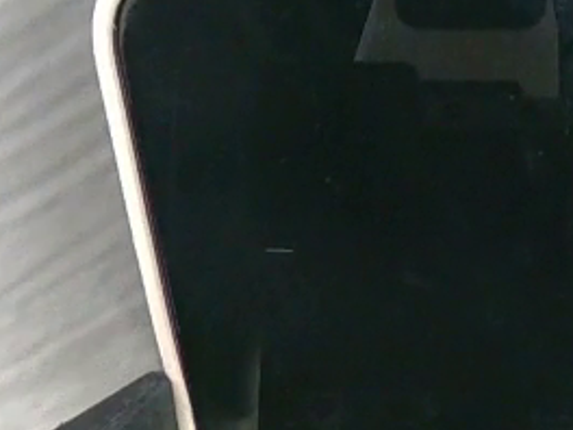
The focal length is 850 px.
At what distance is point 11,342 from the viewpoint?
0.511 feet

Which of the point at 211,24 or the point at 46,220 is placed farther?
the point at 46,220

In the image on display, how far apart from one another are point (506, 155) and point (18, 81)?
3.00 inches

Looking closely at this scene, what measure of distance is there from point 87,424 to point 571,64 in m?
0.085

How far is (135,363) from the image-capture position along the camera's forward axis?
154 mm

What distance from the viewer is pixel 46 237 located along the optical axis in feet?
0.488

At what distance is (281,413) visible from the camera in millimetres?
141

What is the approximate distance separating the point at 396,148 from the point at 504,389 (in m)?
0.043

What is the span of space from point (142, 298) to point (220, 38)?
1.90 inches

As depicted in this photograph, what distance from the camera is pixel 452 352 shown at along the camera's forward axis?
0.134 meters

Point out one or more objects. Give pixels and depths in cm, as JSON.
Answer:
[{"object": "white case", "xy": [393, 257], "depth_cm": 13.1}]

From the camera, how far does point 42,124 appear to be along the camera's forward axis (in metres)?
0.143

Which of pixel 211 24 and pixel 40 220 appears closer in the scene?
pixel 211 24

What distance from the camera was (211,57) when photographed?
0.418 feet

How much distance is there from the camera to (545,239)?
0.127 metres

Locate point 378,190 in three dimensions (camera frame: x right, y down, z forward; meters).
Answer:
(0.014, -0.004, 0.129)

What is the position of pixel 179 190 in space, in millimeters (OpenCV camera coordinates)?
(-16, -3, 134)
